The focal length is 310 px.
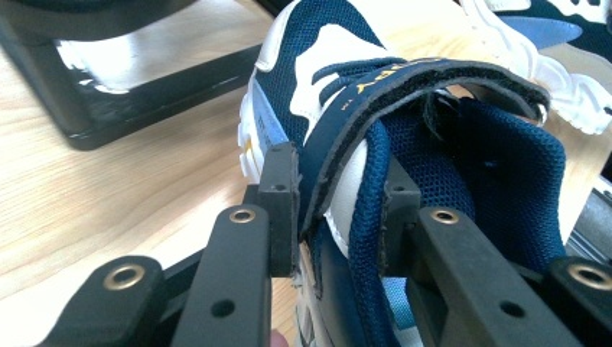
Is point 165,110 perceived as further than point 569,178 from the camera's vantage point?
No

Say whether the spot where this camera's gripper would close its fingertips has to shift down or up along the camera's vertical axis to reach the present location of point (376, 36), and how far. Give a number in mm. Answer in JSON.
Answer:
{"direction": "up", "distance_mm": 72}

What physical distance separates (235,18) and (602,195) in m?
1.733

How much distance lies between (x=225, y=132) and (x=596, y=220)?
163.7 centimetres

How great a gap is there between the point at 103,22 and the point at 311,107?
110mm

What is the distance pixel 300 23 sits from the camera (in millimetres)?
148

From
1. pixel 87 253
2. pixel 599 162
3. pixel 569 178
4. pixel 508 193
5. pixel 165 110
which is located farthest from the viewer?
pixel 599 162

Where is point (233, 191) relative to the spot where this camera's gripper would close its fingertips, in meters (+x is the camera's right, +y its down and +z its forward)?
(-0.060, 0.010, 0.106)

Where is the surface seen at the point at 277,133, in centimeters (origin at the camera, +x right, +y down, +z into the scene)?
(-1.0, -1.5, 11.5)

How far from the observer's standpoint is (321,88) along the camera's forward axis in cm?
11.0

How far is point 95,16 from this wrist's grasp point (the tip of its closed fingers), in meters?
0.128

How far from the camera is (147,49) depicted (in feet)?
0.875

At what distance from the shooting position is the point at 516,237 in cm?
9.2

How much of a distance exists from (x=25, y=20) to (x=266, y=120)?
0.369 feet

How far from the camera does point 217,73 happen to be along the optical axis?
0.845 ft

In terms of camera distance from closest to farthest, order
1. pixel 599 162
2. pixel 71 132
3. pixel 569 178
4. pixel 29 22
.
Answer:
pixel 29 22, pixel 71 132, pixel 569 178, pixel 599 162

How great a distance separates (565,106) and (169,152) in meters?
0.365

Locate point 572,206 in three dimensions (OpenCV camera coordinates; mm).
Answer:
(260, 31, 303)

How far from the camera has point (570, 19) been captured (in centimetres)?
26.2

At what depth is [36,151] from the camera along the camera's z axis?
0.647 ft

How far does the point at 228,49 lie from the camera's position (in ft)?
0.963

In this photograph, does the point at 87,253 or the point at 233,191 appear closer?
the point at 87,253

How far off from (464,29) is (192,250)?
0.465 m

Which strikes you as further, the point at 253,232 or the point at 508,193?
the point at 508,193

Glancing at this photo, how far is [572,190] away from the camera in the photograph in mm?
315

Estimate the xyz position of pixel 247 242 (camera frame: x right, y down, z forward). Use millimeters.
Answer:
(-12, 15, 67)

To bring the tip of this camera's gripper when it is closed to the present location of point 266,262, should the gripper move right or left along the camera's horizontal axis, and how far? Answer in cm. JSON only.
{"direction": "left", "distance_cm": 1.8}
